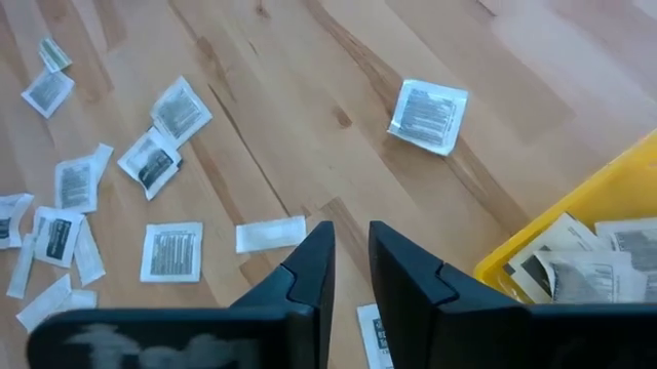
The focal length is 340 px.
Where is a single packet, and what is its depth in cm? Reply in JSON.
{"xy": [428, 116], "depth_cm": 26.2}
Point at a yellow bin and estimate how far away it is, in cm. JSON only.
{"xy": [595, 231], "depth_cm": 21.0}
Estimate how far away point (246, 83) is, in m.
0.31
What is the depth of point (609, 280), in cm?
19.4
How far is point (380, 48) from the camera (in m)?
0.29
